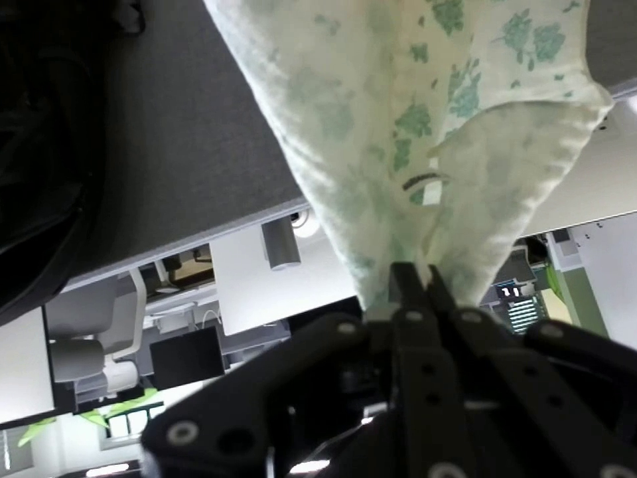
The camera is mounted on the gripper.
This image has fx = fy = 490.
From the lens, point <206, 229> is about 638 millimeters away.
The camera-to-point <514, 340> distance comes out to 118 millimeters.
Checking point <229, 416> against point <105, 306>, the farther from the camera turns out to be point <105, 306>.
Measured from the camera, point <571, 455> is 73 millimeters away.
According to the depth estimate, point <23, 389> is 1076 millimeters from the camera.
